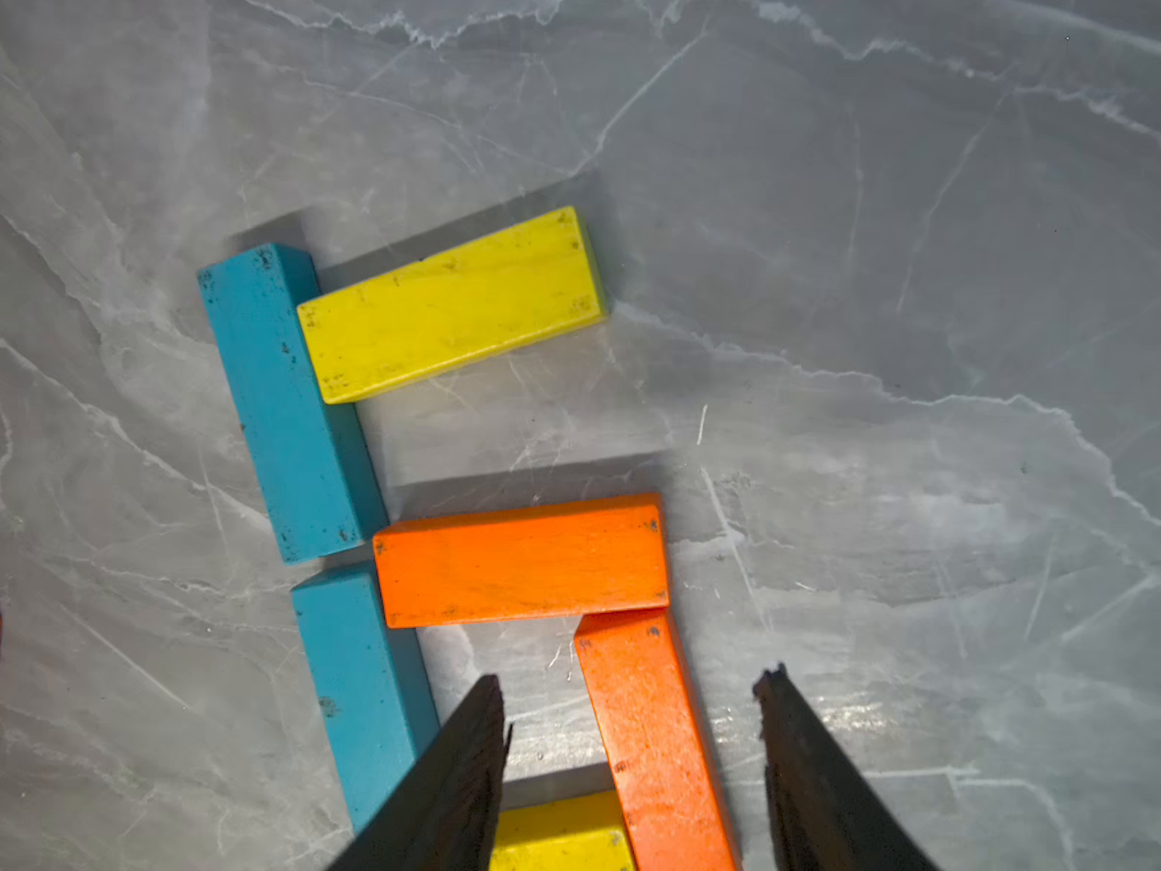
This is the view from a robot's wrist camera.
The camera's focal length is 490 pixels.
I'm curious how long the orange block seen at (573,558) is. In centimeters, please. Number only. 9
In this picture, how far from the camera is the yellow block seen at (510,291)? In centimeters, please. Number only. 14
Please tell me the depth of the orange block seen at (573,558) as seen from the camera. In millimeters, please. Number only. 145
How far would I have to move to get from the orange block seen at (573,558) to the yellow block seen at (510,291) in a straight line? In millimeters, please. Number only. 74
